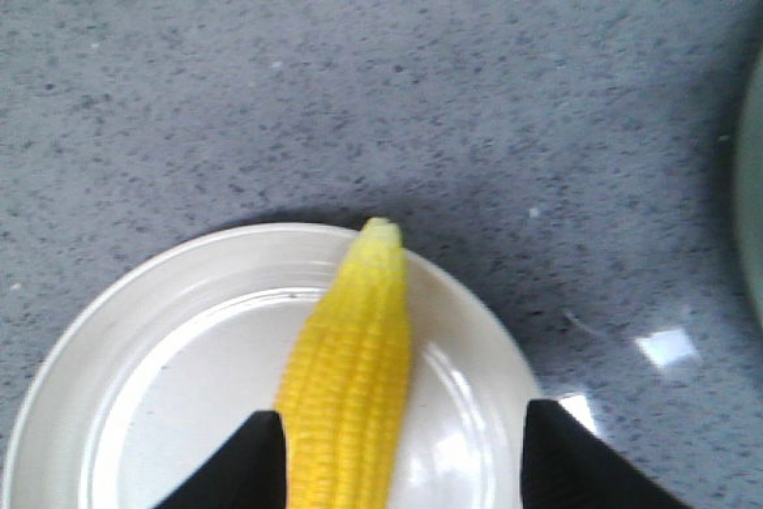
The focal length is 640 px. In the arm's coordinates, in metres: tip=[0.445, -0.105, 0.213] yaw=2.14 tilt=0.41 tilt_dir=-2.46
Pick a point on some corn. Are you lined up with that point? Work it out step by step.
Corn: at (341, 403)
Spot straight below the gripper: (409, 383)
Error right in the image ≈ -0.022 m
Error up in the image ≈ -0.005 m
Image right, in the arm's axes = (cos(yaw), sin(yaw)) = (cos(2.14), sin(2.14)) = (-0.539, 0.842)
Image up, in the arm's axes = (-sin(yaw), cos(yaw)) = (-0.842, -0.539)
Move = error right * image right + error up * image up = -0.022 * (-0.539, 0.842) + (-0.005) * (-0.842, -0.539) = (0.016, -0.016) m
New position = tip + move = (0.445, -0.105) + (0.016, -0.016) = (0.461, -0.121) m
Distance to move = sqrt(0.016^2 + (-0.016)^2) = 0.023 m
Lined up (within 0.02 m)? 0.023 >= 0.02, so no
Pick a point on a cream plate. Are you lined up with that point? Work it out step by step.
Cream plate: at (178, 351)
Spot straight below the gripper: (409, 383)
Error right in the image ≈ -0.091 m
Error up in the image ≈ 0.007 m
Image right, in the arm's axes = (cos(yaw), sin(yaw)) = (cos(2.14), sin(2.14)) = (-0.539, 0.842)
Image up, in the arm's axes = (-sin(yaw), cos(yaw)) = (-0.842, -0.539)
Move = error right * image right + error up * image up = -0.091 * (-0.539, 0.842) + 0.007 * (-0.842, -0.539) = (0.043, -0.080) m
New position = tip + move = (0.445, -0.105) + (0.043, -0.080) = (0.488, -0.185) m
Distance to move = sqrt(0.043^2 + (-0.080)^2) = 0.091 m
Lined up (within 0.02 m)? 0.091 >= 0.02, so no
